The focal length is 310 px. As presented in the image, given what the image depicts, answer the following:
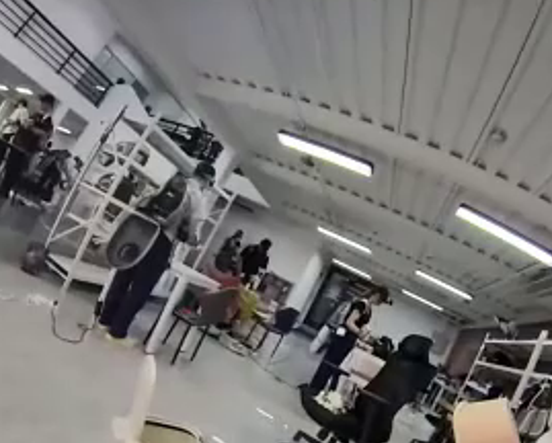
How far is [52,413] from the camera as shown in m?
1.075

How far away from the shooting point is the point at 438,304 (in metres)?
4.552

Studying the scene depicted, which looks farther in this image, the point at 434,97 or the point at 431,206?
the point at 431,206

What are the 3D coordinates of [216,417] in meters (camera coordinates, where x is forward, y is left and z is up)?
(1.733, 0.427, -1.241)

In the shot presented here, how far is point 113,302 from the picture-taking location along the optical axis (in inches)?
88.58

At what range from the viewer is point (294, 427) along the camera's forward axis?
6.655 ft

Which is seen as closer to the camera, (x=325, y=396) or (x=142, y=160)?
(x=325, y=396)

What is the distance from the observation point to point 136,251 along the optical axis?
219.5 cm

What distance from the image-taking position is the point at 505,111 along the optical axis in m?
1.896

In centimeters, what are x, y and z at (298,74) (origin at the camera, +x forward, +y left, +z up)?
(291.8, -18.3, 138.8)

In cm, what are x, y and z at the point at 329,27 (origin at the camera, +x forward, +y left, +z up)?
(222.8, -35.0, 146.7)

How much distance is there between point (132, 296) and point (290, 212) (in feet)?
10.996

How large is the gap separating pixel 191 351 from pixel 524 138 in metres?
3.382

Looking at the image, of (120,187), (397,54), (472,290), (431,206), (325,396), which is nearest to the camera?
(325,396)

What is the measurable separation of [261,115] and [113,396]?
3361mm

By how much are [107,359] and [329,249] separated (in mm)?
3771

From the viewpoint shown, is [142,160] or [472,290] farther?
[472,290]

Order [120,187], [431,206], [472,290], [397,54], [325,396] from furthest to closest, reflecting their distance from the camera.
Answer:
[472,290] > [431,206] > [120,187] > [397,54] > [325,396]

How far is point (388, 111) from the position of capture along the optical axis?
8.874 feet

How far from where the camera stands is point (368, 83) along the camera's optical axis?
253.7 centimetres

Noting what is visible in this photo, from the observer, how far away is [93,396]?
4.472 ft

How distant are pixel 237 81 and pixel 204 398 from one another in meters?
3.220

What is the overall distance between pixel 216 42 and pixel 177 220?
188.0 cm
